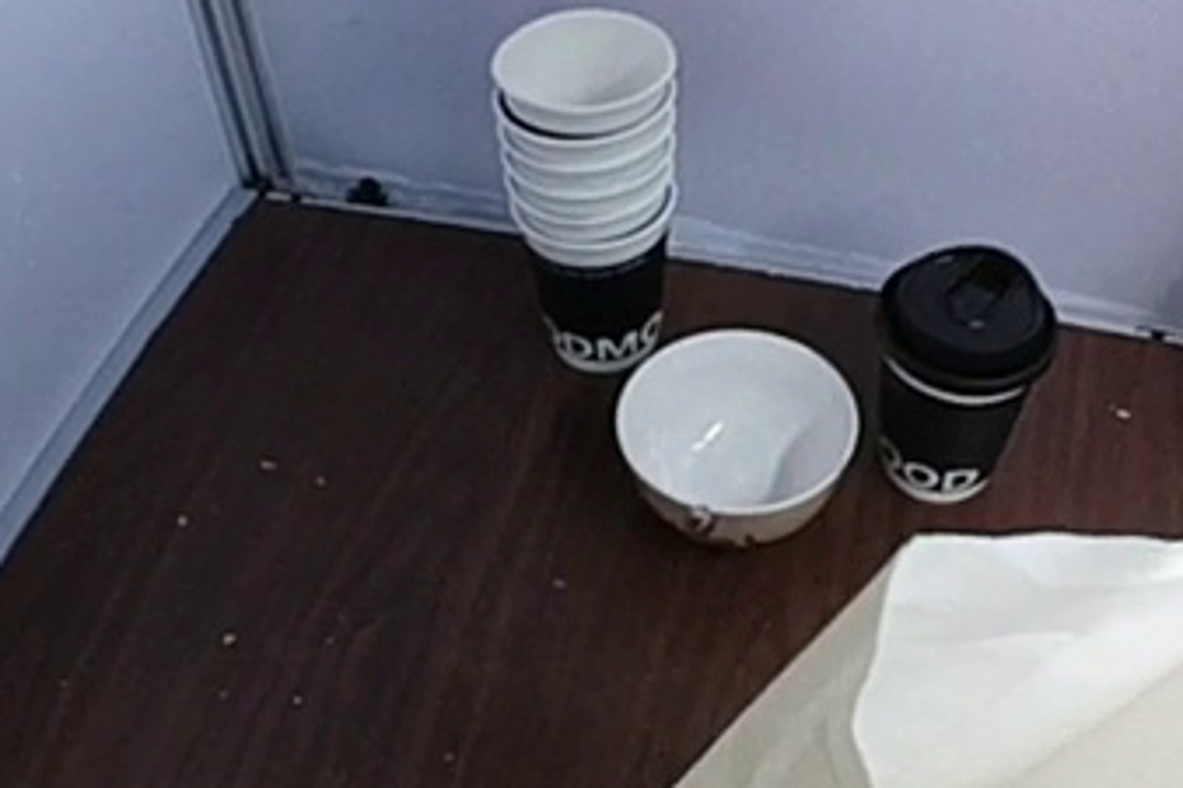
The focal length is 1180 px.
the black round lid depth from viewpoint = 540 mm
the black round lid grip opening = 83 mm
